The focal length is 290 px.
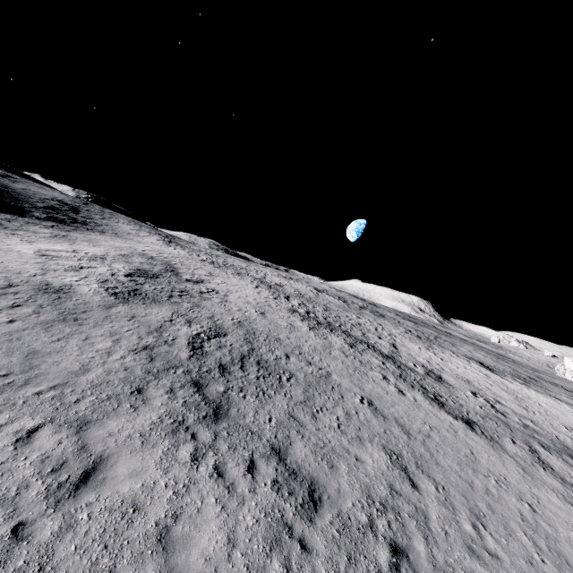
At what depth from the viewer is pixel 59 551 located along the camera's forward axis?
5266 millimetres

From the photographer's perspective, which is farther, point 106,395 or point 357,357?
point 357,357

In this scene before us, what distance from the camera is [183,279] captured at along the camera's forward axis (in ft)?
93.2

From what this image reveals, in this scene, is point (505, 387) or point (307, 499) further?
point (505, 387)

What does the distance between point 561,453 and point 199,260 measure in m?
47.2

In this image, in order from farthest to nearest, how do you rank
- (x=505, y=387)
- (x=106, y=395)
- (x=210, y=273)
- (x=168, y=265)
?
(x=210, y=273), (x=168, y=265), (x=505, y=387), (x=106, y=395)

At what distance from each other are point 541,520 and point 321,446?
8.15 meters

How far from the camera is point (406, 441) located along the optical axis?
12367 millimetres

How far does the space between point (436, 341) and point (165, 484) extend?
43.2 meters

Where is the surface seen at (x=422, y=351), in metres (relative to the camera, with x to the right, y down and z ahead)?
(14.61, 6.99, 30.86)

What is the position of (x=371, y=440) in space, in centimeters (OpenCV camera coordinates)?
(344, 627, 1163)

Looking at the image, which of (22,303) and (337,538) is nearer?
(337,538)

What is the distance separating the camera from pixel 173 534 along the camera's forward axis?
6.14m

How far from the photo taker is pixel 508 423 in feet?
57.7

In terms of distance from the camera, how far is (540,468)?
13547 millimetres

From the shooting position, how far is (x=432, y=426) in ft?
47.3

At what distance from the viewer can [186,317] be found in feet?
59.4

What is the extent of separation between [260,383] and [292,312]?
1648 centimetres

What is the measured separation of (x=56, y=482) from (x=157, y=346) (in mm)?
7283

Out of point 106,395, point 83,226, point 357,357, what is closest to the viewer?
point 106,395

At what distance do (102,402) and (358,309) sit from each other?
4595cm

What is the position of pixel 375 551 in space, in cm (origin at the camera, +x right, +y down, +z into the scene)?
(224, 668, 721)

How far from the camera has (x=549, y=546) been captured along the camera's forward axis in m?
9.12
